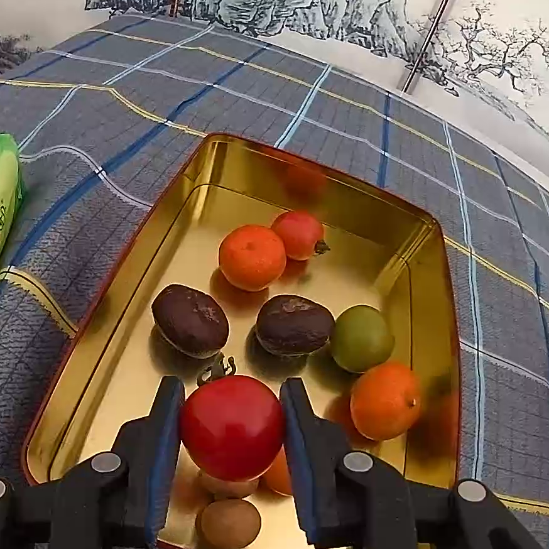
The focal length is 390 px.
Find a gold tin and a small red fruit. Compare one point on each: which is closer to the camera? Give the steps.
Gold tin: pixel (110, 304), depth: about 17.4 cm
Small red fruit: pixel (299, 235), depth: about 24.0 cm
Depths: 17.4 < 24.0
Answer: gold tin
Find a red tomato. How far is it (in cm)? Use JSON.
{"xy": [232, 425], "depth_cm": 10.0}
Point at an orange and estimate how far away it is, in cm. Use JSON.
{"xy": [252, 257], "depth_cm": 21.6}
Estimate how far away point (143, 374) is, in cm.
19.2
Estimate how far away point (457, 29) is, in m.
0.523
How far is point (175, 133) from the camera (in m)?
0.321
